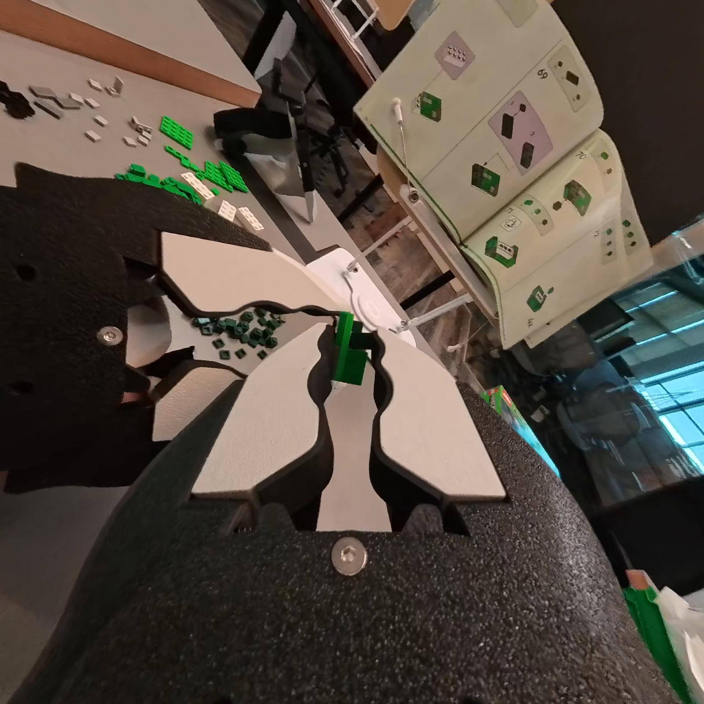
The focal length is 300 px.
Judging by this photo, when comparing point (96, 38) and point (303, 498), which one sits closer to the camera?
point (303, 498)

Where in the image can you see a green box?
[510,411]

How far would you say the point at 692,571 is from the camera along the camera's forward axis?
1.037 metres

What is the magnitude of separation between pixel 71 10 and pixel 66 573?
1.514 feet

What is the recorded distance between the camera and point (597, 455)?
2960 millimetres

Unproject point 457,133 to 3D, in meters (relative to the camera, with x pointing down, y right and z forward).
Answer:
(-0.226, 0.109, 0.306)

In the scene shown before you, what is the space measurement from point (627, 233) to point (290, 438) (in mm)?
477

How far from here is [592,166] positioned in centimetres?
31.0

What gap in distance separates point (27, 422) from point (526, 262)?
1.295 feet

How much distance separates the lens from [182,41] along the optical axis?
393 mm

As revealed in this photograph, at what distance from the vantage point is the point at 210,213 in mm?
108

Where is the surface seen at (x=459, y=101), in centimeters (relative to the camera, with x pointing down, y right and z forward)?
(-25.2, 10.8, 29.7)

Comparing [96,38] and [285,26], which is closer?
[96,38]

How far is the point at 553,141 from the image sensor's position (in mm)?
301

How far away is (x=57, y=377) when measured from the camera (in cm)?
8.1

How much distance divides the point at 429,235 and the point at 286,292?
294 millimetres

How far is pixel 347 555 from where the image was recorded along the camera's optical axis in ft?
0.170

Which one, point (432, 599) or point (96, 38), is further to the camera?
point (96, 38)

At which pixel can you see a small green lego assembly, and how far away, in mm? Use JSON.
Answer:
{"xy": [348, 362], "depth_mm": 136}
